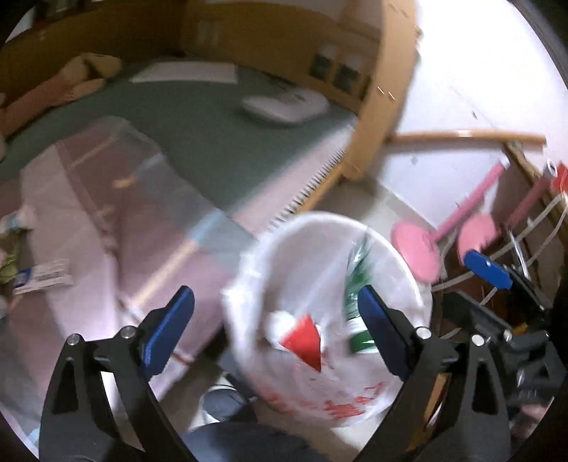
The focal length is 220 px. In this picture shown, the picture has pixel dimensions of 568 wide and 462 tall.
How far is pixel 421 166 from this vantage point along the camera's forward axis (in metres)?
0.93

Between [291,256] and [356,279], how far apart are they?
0.12m

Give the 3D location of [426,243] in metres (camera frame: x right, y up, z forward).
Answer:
(0.798, -0.075, 0.955)

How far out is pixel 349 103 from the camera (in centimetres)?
87.9

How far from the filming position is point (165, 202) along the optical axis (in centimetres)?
33.3

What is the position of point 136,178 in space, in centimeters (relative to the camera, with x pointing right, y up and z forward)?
(-26.2, 9.6, 34.5)

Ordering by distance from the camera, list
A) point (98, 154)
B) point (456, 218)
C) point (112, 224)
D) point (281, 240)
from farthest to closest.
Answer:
point (456, 218), point (98, 154), point (112, 224), point (281, 240)

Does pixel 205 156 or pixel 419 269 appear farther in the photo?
pixel 419 269

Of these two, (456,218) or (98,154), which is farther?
(456,218)

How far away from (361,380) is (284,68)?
126.8cm

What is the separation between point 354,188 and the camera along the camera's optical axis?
46.05 inches

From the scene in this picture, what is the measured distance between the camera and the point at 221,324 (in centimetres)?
27.2

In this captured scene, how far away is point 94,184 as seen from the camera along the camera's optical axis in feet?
1.03

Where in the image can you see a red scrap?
[305,338]

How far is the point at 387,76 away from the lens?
39.0 centimetres

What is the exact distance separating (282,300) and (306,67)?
107.0cm

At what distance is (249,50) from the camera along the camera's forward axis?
93.0cm

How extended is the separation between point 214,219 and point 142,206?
13.0 centimetres
